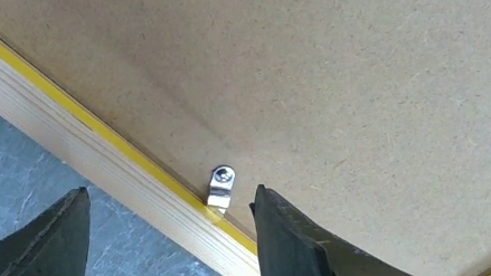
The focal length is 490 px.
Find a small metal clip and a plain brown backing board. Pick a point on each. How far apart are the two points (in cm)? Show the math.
Small metal clip: pixel (222, 177), depth ≈ 16.9 cm
Plain brown backing board: pixel (353, 31), depth ≈ 14.7 cm
Difference across the image ≈ 6.0 cm
Depth difference = 16.9 - 14.7 = 2.2 cm
Total distance = sqrt(difference across the image^2 + depth difference^2) = sqrt(6.0^2 + 2.2^2) = 6.4 cm
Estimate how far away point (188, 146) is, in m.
0.168
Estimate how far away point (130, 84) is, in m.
0.159
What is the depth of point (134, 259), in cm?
20.1
